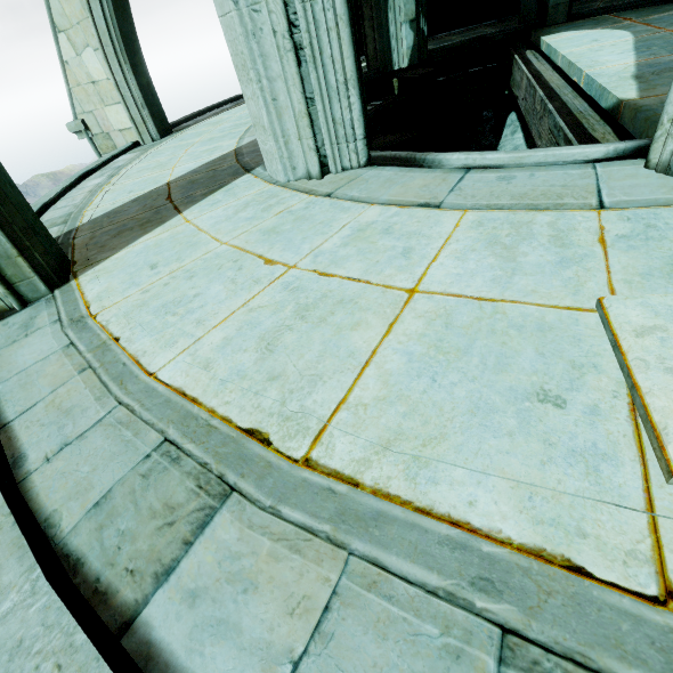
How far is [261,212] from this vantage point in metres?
3.22

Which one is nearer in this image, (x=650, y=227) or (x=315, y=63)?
(x=650, y=227)

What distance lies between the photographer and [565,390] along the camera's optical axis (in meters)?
1.31

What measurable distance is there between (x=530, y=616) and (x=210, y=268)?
2499mm

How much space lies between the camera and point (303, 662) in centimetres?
91

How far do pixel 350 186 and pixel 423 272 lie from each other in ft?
5.21

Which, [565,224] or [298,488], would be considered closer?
[298,488]

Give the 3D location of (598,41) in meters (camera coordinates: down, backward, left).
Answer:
(-4.69, -5.84, -4.16)

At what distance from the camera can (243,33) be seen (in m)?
2.91

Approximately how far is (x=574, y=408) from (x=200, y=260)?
8.25ft

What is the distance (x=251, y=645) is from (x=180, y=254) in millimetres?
2647

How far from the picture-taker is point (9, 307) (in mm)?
2812

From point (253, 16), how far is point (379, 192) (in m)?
1.66

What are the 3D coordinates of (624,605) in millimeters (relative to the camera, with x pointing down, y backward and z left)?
(631, -868, -676)

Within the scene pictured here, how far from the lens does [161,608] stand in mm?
1058

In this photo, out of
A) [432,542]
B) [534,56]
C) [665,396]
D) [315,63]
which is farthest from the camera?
[534,56]

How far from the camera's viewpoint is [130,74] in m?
6.74

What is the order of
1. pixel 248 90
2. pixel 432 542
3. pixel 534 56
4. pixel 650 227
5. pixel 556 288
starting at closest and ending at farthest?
pixel 432 542 < pixel 556 288 < pixel 650 227 < pixel 248 90 < pixel 534 56

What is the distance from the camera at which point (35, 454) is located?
1.61 metres

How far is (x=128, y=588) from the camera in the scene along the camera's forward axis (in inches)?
44.0

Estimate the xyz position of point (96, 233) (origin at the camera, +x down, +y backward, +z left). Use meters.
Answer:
(-1.08, -3.78, 2.51)

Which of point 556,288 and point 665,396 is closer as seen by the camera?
point 665,396

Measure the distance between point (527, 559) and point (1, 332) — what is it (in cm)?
335
